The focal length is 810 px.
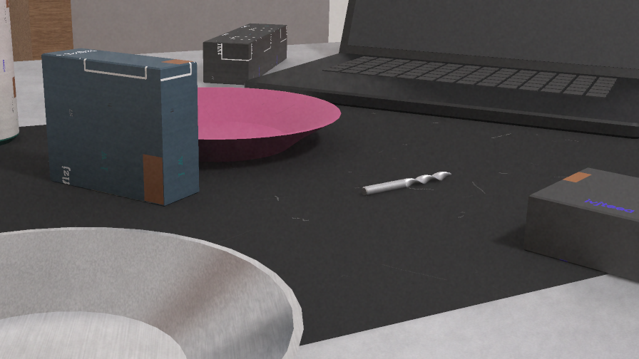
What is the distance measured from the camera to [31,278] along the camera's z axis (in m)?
0.306

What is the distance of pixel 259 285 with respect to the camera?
0.283 metres

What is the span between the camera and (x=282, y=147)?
1.714 feet

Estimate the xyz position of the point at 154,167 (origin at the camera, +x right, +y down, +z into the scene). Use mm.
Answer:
(-85, -6, 421)

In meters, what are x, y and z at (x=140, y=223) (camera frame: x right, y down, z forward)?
(-0.088, 0.022, 0.401)

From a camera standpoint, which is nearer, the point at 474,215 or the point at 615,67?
the point at 474,215

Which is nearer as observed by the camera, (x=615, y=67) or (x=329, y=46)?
(x=615, y=67)

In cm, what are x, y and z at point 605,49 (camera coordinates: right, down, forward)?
(28.5, -13.0, 81.2)

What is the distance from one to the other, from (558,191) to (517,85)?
37.6 centimetres

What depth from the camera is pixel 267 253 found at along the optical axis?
36.6 centimetres

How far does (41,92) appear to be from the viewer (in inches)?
28.25

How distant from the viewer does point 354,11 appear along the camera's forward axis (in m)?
0.920

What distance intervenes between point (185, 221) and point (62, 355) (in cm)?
14.4

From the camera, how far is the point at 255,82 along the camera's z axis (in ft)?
2.369

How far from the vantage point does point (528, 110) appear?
24.87 inches

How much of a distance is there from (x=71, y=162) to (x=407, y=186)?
0.620 feet

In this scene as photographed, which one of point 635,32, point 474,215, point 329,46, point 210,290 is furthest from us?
point 329,46

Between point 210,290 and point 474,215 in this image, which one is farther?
point 474,215

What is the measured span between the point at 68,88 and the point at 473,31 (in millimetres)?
532

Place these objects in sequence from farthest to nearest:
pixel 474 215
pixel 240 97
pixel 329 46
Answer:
pixel 329 46 > pixel 240 97 > pixel 474 215

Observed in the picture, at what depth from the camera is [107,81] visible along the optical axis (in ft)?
1.388

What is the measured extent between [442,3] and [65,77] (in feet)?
1.765

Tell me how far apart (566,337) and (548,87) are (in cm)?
47.0
